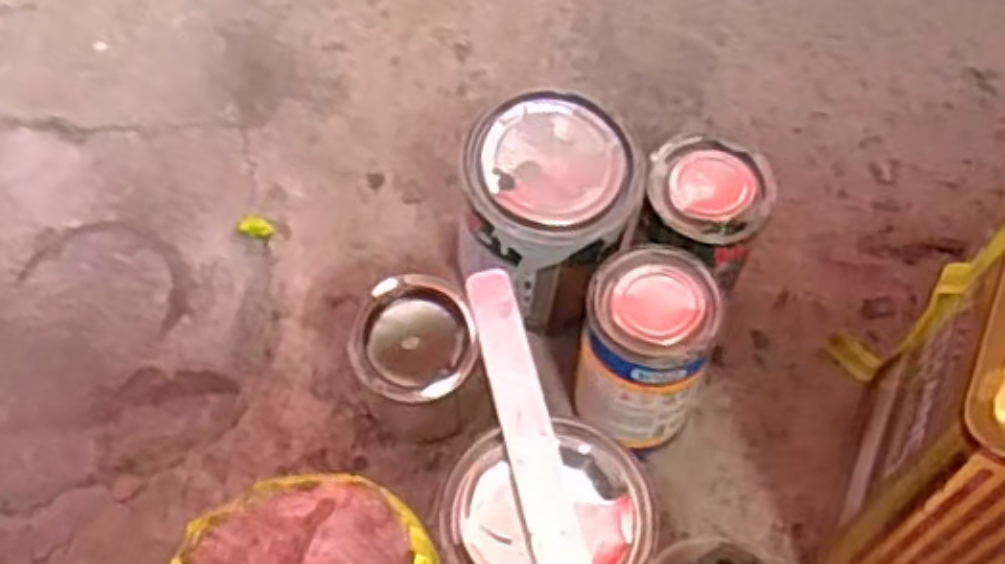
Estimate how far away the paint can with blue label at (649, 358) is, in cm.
62.7
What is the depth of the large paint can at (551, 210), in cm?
66.9
